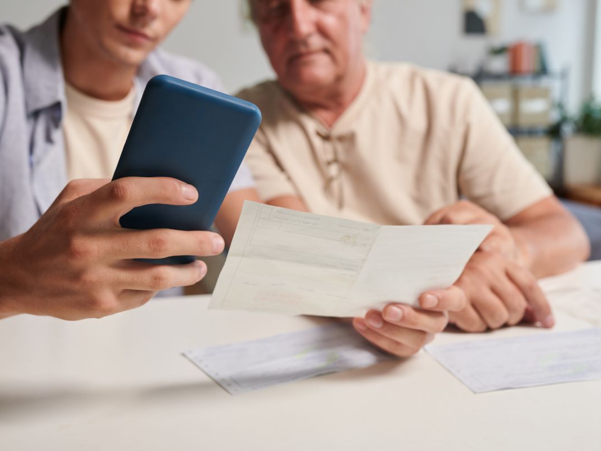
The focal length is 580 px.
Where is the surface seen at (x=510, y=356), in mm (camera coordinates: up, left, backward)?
(-166, -266, -733)

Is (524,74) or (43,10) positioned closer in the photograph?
(43,10)

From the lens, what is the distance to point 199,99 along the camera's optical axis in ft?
1.53

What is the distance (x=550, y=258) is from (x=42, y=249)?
0.90 meters

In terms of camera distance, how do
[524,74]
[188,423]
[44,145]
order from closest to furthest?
[188,423], [44,145], [524,74]

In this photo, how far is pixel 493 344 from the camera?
0.78m

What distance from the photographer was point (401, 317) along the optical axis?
663 mm

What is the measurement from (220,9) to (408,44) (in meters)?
1.35

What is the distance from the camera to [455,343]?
2.55 ft

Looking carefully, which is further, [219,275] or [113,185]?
[219,275]

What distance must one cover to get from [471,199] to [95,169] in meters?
0.84

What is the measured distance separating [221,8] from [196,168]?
3390mm

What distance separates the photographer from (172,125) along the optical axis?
48cm

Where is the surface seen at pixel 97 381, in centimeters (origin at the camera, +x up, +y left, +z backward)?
(-18, 23, -65)

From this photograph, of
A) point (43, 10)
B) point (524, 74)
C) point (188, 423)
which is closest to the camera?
point (188, 423)

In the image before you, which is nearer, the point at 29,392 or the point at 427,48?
the point at 29,392

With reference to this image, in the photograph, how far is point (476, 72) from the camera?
13.4 ft

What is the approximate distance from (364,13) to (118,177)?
3.47 ft

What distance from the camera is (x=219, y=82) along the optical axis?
1.31 m

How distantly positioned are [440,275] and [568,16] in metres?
4.37

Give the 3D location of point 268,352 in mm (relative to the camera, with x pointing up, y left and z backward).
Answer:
(-163, 41, -744)

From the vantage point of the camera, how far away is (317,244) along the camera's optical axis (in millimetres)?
570

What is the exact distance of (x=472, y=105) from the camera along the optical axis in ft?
4.40
